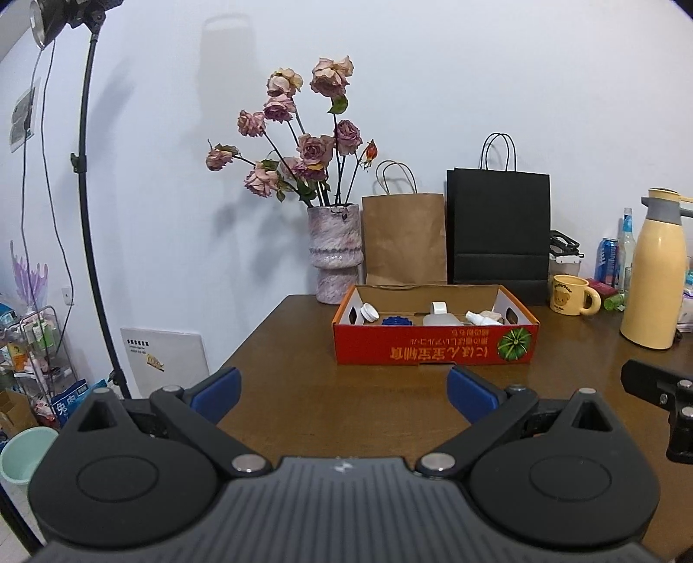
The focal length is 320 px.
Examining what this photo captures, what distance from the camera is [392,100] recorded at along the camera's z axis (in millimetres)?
745

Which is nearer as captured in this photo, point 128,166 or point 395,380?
point 395,380

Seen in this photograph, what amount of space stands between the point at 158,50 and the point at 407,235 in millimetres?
1067

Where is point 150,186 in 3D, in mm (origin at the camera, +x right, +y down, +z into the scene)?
(-649, -340, 903)

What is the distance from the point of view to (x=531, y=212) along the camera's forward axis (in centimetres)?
67.0

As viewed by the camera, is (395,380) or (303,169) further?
(303,169)

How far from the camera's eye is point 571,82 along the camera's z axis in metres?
0.631

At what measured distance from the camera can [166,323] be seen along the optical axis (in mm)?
1042

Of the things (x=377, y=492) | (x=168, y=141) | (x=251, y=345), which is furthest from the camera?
(x=168, y=141)

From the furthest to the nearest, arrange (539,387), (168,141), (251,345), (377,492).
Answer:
(168,141) → (251,345) → (539,387) → (377,492)

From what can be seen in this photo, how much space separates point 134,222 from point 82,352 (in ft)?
2.693

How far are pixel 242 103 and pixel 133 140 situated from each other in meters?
0.446

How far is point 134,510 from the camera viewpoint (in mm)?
37

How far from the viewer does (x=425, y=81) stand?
71.5cm

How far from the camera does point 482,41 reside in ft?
2.126

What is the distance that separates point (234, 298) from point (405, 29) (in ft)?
3.133

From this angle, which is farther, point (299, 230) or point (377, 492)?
point (299, 230)

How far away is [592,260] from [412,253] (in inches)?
23.29

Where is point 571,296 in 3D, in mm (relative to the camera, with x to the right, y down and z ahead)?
(531, 17, 622)

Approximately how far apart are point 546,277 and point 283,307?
669mm

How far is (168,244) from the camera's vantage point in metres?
0.954

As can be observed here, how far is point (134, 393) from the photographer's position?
1176 mm

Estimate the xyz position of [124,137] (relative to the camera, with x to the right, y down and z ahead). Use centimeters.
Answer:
(-78.3, -53.6, 86.1)
